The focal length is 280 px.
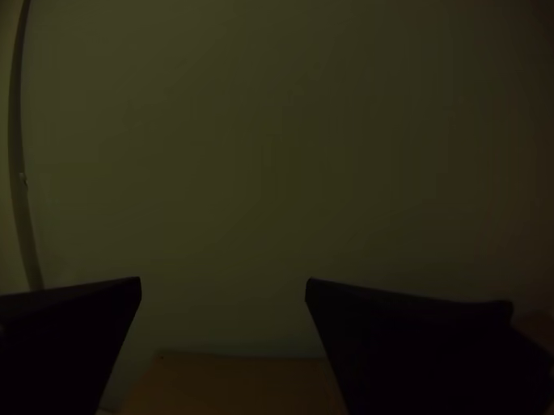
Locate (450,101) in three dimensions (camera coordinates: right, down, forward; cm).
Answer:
(37.6, -21.9, 47.6)

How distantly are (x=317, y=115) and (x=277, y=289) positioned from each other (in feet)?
1.11

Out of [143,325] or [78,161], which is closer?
[78,161]

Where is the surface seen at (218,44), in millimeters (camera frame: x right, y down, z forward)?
(-97, -313, 458)

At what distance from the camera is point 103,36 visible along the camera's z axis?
440 millimetres

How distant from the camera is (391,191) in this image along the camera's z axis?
0.51 meters

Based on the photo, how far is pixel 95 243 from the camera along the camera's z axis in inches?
20.38

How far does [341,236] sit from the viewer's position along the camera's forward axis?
52.5 cm

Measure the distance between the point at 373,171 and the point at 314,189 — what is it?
12.0cm

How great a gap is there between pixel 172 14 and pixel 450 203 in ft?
2.27

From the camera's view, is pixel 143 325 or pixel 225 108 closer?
pixel 225 108

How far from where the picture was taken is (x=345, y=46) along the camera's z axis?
1.497 ft

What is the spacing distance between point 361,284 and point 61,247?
2.258 ft

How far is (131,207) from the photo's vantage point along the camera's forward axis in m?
0.51

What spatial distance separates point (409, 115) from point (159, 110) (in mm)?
484

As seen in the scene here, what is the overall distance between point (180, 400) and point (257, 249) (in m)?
0.33

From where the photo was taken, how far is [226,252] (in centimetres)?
52.6

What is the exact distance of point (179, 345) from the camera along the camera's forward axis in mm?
558

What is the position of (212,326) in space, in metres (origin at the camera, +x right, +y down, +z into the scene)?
(-0.131, 0.258, 0.551)

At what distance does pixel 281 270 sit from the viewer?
0.53m
